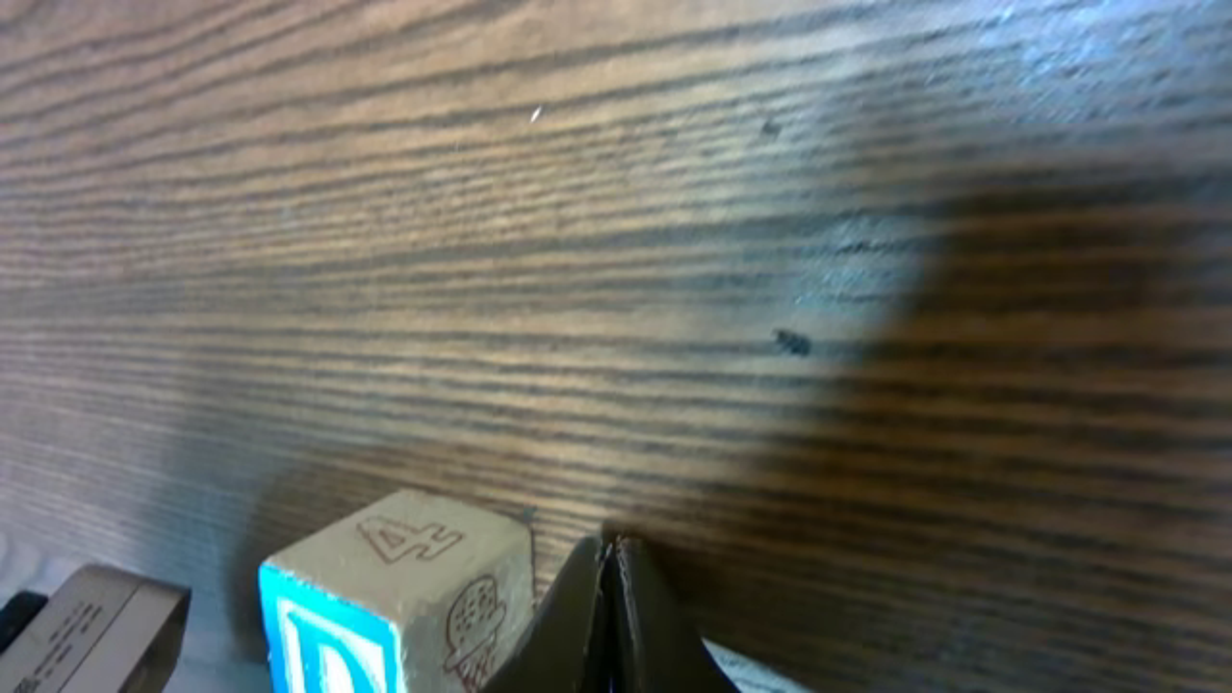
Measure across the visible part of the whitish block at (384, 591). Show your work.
True size ≈ 4.2 cm
Opposite edges: (260, 591), (532, 591)
Size in the image = 532 - 260 = 272 px
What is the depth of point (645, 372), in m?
0.091
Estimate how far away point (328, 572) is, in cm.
9.0
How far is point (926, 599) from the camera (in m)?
0.078
